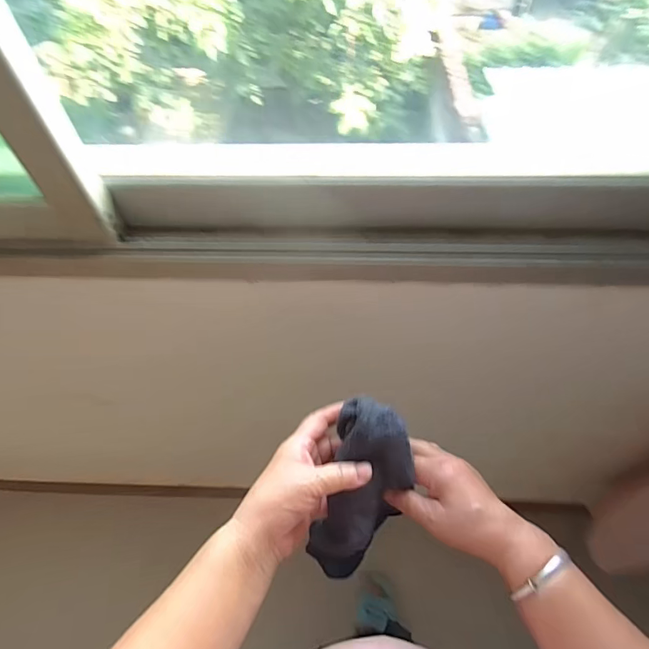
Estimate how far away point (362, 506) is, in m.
0.35
